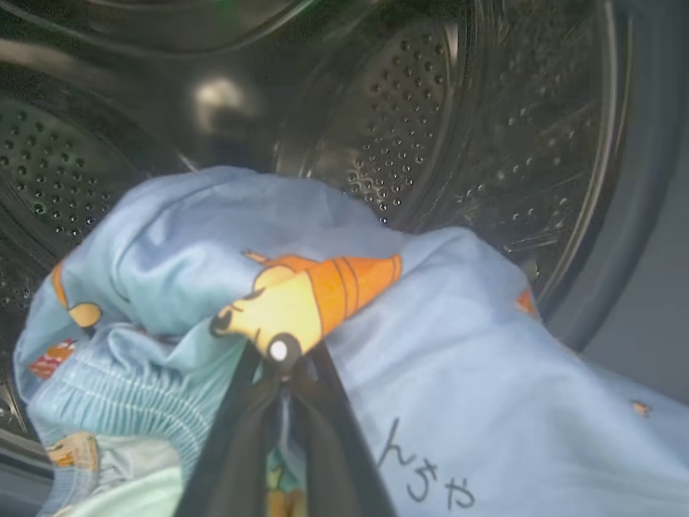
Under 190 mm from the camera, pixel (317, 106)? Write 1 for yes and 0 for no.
0
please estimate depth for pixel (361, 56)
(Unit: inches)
Looks like 13.3 in.
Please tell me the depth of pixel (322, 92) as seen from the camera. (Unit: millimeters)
The camera is 349 mm from pixel (322, 92).
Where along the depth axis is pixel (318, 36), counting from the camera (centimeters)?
Around 31.4 cm.
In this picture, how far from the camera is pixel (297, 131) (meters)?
0.364 m from the camera.
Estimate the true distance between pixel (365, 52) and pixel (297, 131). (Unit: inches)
Roughly 3.4 in in a straight line.
